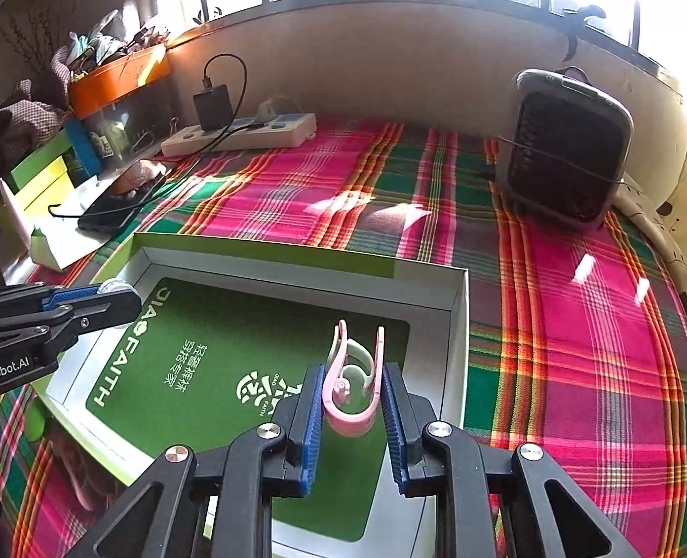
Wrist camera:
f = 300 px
- the surface at (154,203) or the surface at (587,225) nearer camera: surface at (587,225)
- lens-to-surface at (323,389) distance (cm): 11
- range the surface at (154,203) to the surface at (396,253) (cm): 28
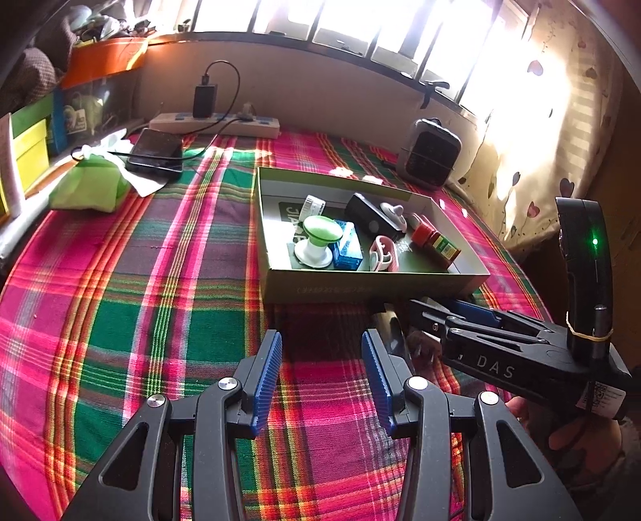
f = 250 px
- the surface at (507,169) or the surface at (212,255) nearer camera: surface at (212,255)
- lens-to-surface at (240,209) distance (cm): 23
- range the surface at (333,241) to the surface at (398,142) (cm): 53
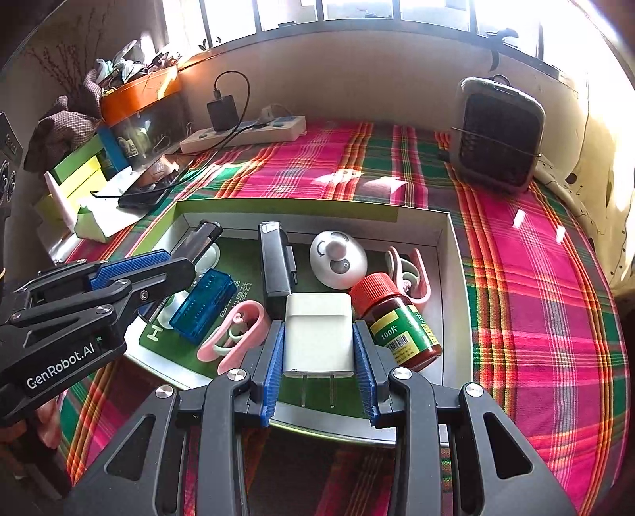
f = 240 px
- the surface at (329,416) or the surface at (405,161) nearer camera: surface at (329,416)
- lens-to-surface at (264,78) distance (cm): 39
- range the surface at (264,78) to the surface at (112,199) (cm): 38
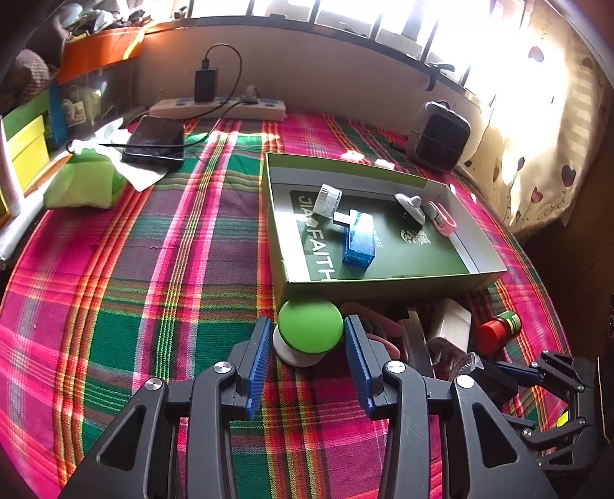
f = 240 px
- the surface at (195,212) or the surface at (305,346) nearer camera: surface at (305,346)
- lens-to-surface at (188,251) distance (cm): 16
- range the surface at (284,393) to the surface at (195,212) (cm): 16
